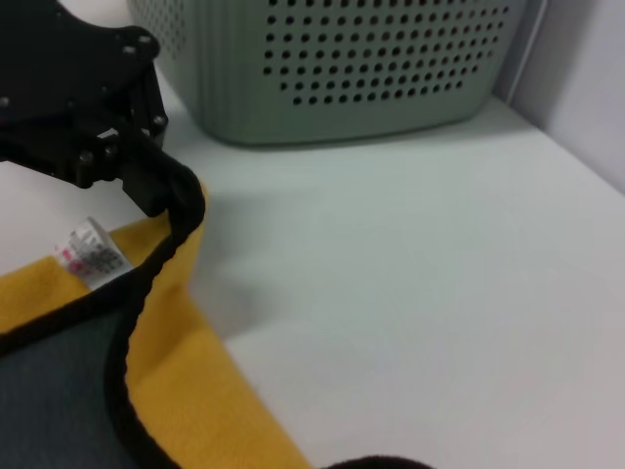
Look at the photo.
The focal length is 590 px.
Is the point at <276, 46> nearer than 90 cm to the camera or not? Yes
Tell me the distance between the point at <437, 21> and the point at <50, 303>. 322 mm
